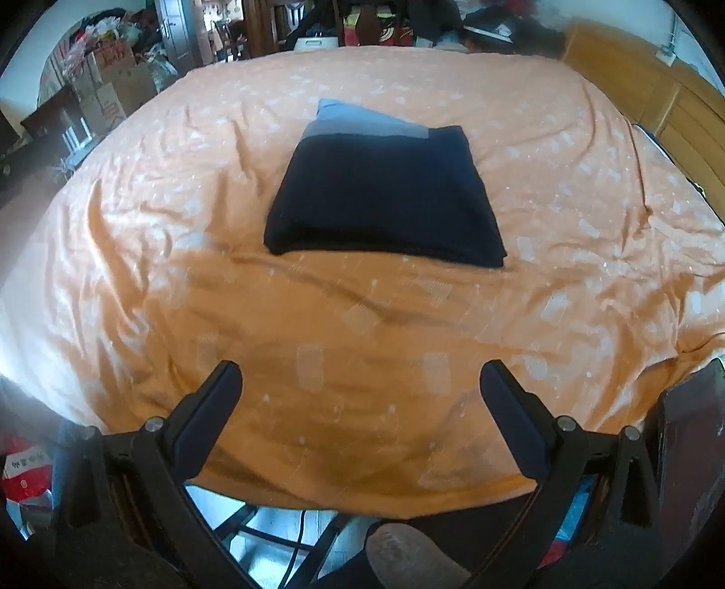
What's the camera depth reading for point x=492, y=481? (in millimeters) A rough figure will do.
173 mm
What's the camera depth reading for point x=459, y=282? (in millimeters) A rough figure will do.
273 mm
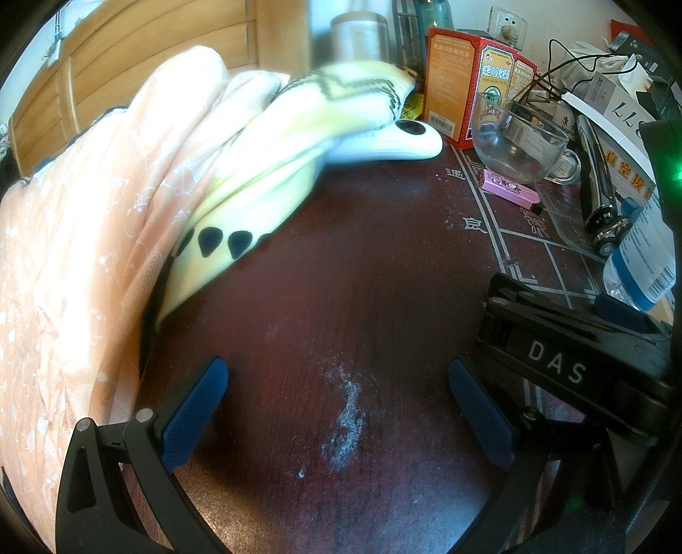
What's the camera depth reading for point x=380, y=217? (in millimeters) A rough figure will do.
199 mm
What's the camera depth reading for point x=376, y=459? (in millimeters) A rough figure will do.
103 mm
